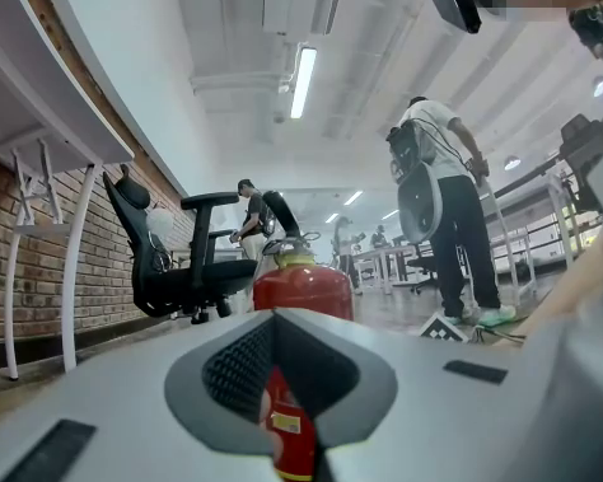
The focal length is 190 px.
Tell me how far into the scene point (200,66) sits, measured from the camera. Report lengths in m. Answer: 1.63
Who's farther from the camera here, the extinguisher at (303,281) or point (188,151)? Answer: point (188,151)
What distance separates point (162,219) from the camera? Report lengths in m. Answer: 0.75
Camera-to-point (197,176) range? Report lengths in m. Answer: 2.15
